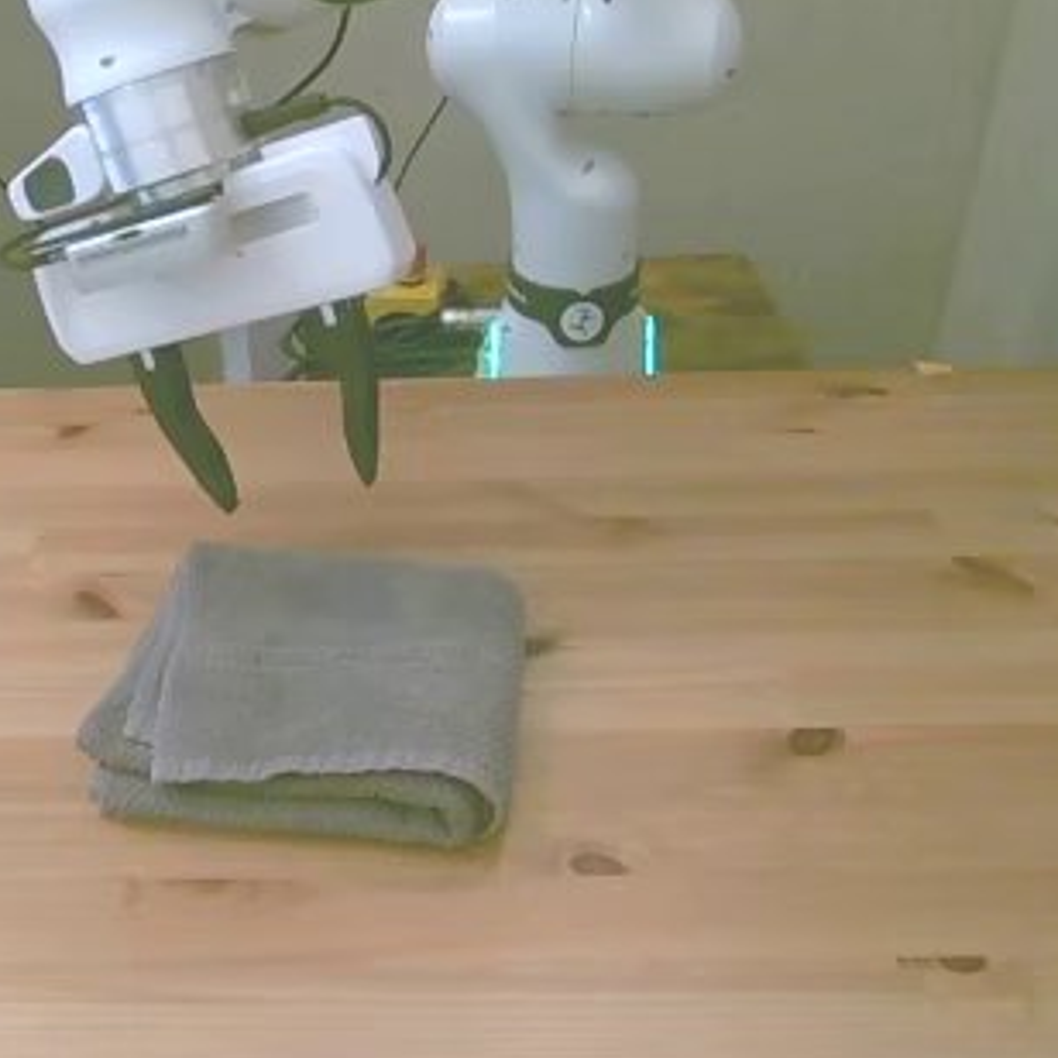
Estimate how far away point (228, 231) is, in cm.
66.6
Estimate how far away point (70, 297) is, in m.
0.711
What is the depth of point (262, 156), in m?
0.645
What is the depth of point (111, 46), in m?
0.622
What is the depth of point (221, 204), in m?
0.659
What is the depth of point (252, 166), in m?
0.646
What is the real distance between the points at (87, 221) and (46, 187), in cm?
2.6
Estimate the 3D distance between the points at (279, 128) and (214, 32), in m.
0.056
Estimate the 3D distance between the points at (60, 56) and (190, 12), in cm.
6.5
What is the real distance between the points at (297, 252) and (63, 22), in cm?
14.9
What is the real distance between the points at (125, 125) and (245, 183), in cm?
6.2
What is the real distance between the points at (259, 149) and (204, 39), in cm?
5.6
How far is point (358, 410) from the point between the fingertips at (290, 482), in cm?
6.2
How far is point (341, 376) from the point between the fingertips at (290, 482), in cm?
7.9
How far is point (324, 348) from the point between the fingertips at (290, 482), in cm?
8.8
